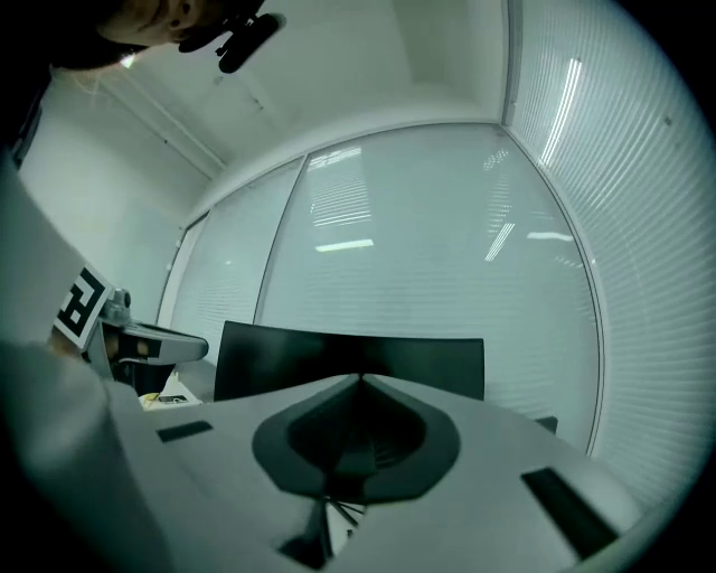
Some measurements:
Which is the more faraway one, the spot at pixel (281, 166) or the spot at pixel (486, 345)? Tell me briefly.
The spot at pixel (281, 166) is the more distant one.
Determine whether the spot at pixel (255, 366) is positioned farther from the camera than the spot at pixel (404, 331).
no
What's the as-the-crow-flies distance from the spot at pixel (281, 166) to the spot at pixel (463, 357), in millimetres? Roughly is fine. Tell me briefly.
About 1472 millimeters.
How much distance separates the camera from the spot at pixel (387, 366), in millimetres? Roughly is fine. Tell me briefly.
The depth is 292 millimeters.
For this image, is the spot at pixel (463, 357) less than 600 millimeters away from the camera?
yes
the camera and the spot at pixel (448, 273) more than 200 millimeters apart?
yes
